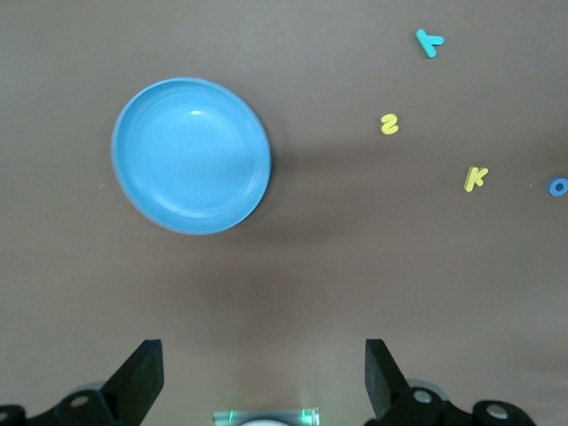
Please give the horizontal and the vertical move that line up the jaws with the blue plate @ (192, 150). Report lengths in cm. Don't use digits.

left by eleven centimetres, up by twelve centimetres

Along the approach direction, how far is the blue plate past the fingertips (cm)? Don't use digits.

twenty-nine centimetres

